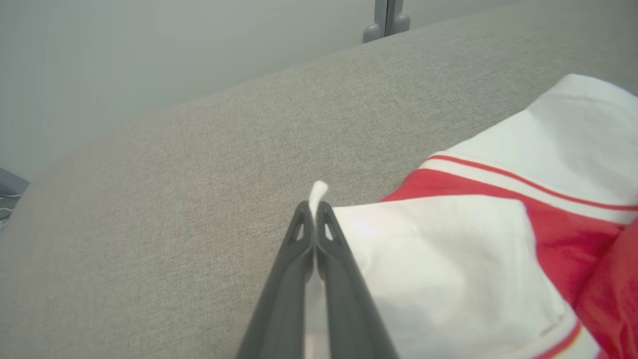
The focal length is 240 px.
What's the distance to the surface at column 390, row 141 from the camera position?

About 19.2 cm.

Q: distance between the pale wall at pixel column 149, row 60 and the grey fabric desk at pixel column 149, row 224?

About 43.1 cm.

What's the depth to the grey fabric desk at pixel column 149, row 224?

About 19.0 cm.

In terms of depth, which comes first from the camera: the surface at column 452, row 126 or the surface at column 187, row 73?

The surface at column 452, row 126.

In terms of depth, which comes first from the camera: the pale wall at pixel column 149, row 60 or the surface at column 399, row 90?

The surface at column 399, row 90.

